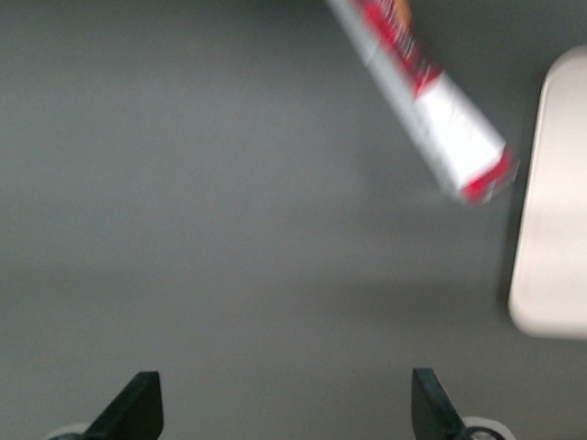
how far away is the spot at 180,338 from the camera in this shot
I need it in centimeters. 48.0 centimeters
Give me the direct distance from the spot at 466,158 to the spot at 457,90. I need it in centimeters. 12.2 centimeters
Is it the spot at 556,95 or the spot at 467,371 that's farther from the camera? the spot at 467,371
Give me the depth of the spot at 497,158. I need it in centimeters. 30.9 centimeters
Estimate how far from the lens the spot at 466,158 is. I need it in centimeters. 31.2 centimeters
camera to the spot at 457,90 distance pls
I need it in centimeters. 40.3 centimeters
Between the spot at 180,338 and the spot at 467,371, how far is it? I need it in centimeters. 31.6 centimeters
